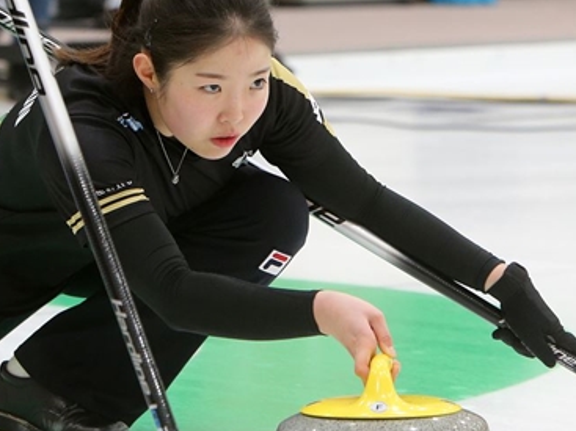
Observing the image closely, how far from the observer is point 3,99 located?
16.0 metres

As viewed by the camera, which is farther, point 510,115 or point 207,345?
point 510,115

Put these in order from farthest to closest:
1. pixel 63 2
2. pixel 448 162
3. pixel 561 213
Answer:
pixel 63 2 → pixel 448 162 → pixel 561 213

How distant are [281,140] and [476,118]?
31.7 feet

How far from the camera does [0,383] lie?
5.70m

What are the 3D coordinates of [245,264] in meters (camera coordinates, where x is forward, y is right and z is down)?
(5.56, -0.06, 0.07)

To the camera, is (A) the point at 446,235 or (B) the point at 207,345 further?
(B) the point at 207,345

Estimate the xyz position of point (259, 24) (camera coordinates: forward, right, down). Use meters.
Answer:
(4.90, -0.04, -0.25)

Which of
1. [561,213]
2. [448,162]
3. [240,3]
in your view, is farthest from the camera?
[448,162]

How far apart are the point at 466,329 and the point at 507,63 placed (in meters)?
12.1

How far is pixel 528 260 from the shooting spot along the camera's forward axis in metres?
8.69

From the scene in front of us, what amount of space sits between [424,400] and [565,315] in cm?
267

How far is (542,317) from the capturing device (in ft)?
17.4

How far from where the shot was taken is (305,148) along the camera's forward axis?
546cm

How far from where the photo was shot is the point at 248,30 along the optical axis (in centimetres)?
487

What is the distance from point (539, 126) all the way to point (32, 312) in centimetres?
876

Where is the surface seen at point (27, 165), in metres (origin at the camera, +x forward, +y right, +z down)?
(5.45, -0.37, -0.07)

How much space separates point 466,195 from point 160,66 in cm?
584

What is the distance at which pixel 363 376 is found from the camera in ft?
15.1

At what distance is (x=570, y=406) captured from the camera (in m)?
5.97

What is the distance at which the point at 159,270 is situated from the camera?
15.8ft

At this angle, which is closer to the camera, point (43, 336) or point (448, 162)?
point (43, 336)

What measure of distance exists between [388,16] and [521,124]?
972cm
